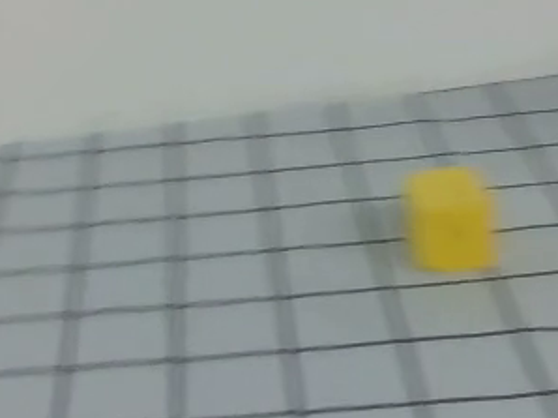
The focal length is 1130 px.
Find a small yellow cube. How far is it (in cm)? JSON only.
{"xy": [446, 201], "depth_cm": 50.6}
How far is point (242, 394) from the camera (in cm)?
46.0
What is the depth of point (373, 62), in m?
0.69
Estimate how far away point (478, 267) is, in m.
0.52
